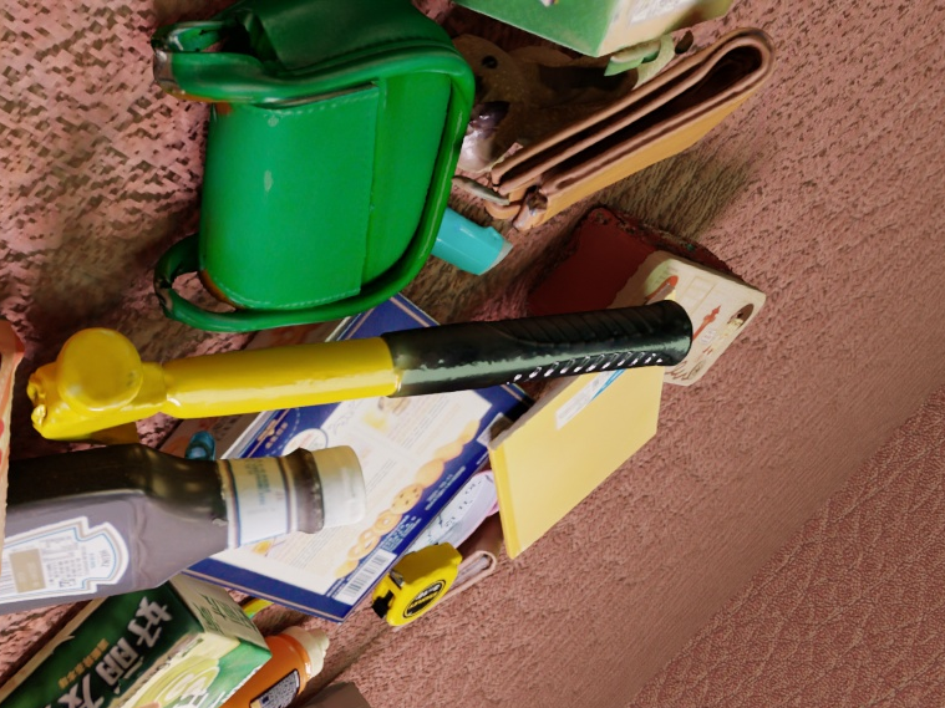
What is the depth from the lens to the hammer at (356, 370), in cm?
48.8
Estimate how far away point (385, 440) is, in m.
0.595
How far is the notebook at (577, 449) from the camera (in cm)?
73.9
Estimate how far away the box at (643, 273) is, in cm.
76.4
